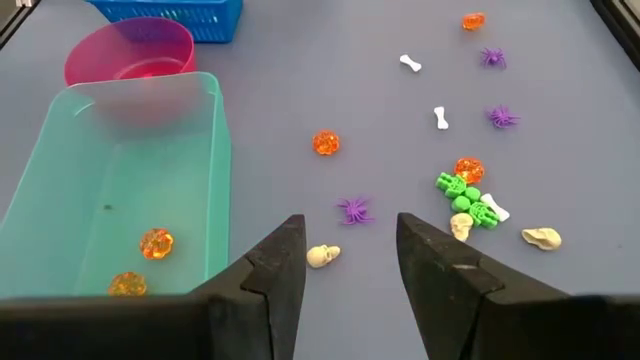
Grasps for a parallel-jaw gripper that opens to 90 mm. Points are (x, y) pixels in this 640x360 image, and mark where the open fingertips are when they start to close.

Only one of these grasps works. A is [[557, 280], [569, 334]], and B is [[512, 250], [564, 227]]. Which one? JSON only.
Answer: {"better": "B", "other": "misses"}

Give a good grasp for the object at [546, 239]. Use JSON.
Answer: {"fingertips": [[532, 219], [543, 264]]}

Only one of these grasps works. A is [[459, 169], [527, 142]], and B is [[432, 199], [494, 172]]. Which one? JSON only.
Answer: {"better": "B", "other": "finger_hits_object"}

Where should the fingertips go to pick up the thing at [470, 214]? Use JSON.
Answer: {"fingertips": [[428, 207], [504, 186]]}

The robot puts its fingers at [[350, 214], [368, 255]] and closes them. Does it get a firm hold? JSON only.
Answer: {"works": false, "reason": "misses"}

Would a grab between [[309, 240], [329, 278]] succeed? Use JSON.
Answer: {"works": true}

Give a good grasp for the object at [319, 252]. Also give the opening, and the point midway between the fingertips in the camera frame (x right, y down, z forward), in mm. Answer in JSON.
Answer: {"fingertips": [[314, 234], [337, 280]], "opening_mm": 39, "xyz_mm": [5, 58, 244]}

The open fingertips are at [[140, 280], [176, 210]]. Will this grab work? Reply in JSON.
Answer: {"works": false, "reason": "blocked"}

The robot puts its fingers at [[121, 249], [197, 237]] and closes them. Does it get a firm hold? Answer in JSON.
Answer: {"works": true}

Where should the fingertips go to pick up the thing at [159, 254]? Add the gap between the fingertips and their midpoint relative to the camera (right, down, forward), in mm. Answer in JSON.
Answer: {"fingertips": [[121, 257], [197, 232]], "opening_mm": 59, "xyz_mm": [-124, 52, 253]}

